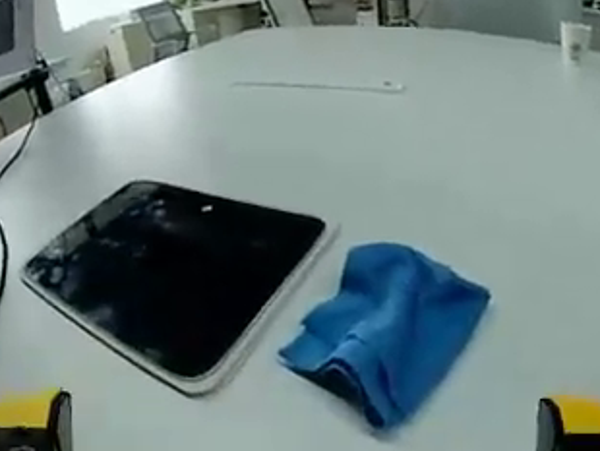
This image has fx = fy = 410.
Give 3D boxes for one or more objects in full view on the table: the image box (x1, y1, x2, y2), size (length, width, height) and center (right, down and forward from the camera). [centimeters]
1. blue cloth: [279, 244, 490, 430]; [9.7, 7.9, 2.5]; [4.6, 5.2, 20.9] cm

